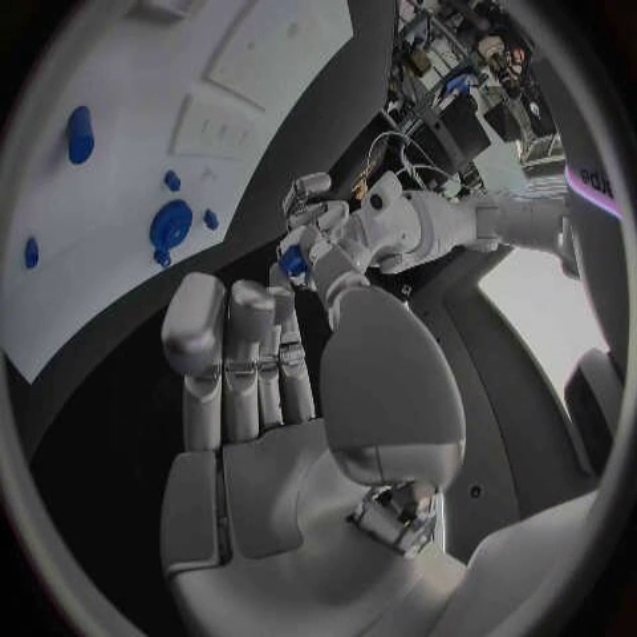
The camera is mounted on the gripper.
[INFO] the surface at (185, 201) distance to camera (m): 0.172
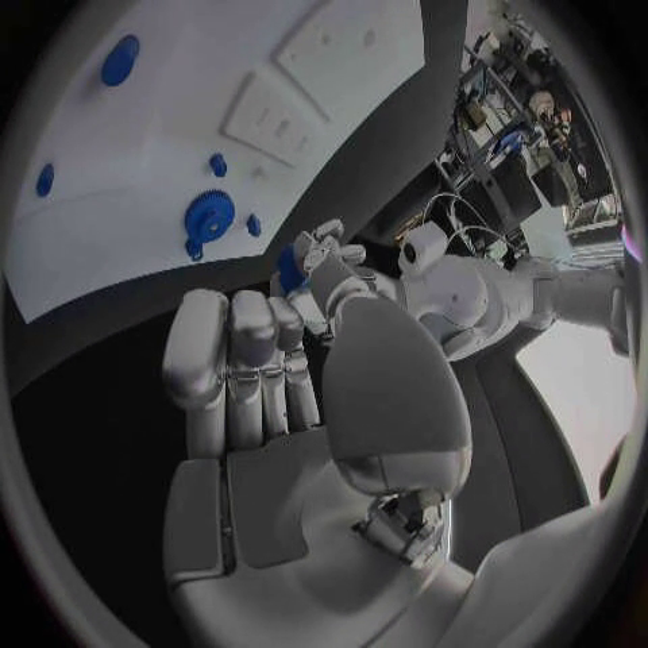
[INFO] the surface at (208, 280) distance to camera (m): 0.290
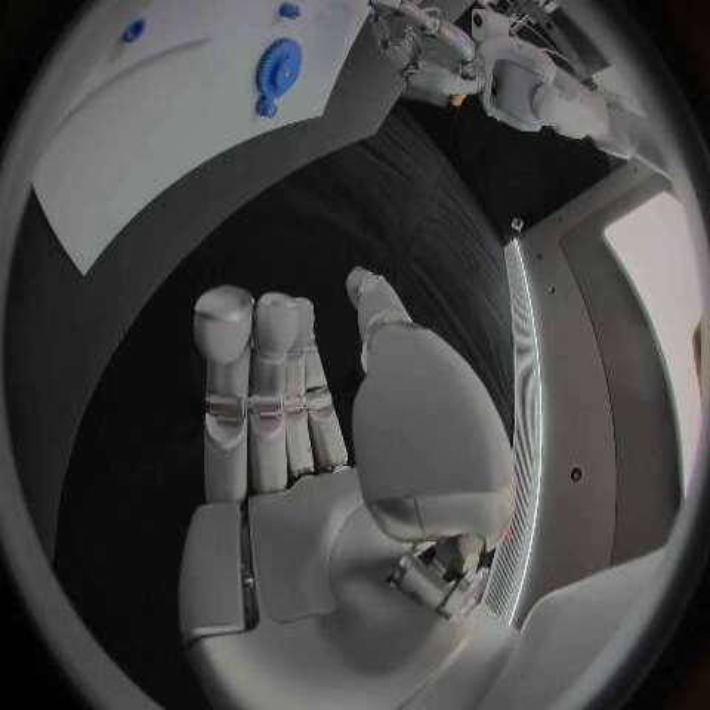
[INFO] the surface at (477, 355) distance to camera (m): 0.981
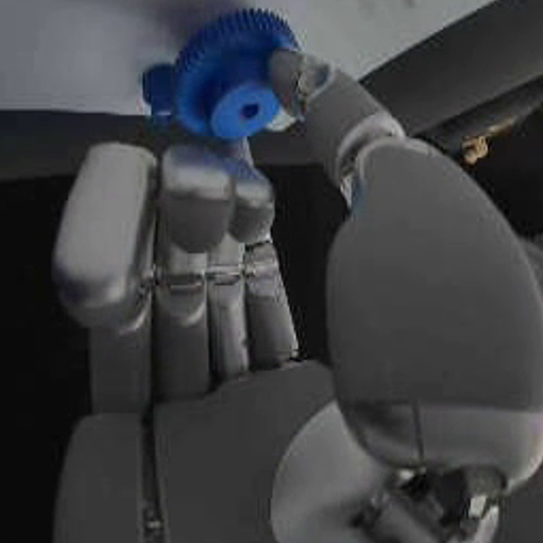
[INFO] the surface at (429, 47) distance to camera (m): 0.188
